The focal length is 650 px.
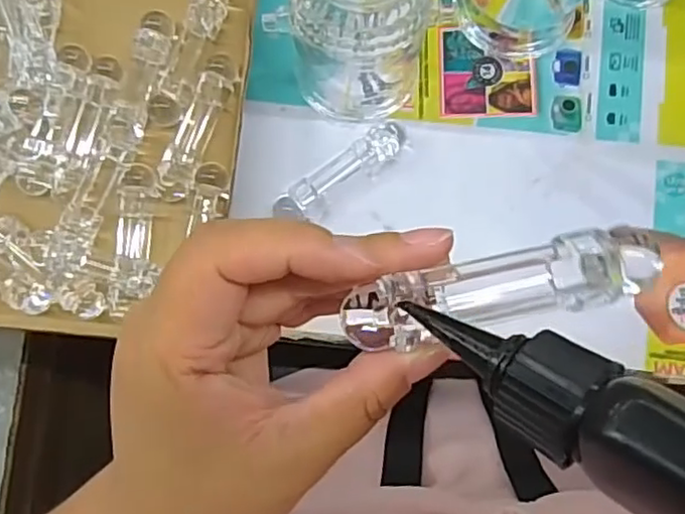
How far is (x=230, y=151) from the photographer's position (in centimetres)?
42.5

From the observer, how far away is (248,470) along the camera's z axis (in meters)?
0.18

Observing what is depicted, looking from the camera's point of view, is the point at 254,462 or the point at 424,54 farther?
the point at 424,54

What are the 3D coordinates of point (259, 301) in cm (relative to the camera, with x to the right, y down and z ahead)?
(-2.3, 1.2, 17.9)

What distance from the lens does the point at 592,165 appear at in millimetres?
412

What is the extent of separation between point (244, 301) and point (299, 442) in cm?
4.4

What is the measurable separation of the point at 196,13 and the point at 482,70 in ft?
0.61

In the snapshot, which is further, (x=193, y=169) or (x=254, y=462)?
(x=193, y=169)

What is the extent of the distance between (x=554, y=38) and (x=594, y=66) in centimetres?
3.2

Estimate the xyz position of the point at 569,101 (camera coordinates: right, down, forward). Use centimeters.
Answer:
(14.7, -10.1, 42.0)

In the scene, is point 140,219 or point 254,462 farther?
point 140,219

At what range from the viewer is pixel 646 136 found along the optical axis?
1.356 ft

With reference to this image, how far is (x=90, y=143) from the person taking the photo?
410mm

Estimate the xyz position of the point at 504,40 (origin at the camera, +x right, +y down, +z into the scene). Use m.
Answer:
(0.105, -0.140, 0.422)

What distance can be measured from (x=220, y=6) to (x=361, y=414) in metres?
0.32

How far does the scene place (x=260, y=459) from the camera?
183 mm

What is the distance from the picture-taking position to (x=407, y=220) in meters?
0.41

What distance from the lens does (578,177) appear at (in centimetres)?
41.2

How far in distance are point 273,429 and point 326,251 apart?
0.06m

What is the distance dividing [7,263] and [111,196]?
0.08 m

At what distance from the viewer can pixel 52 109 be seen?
40.8 cm
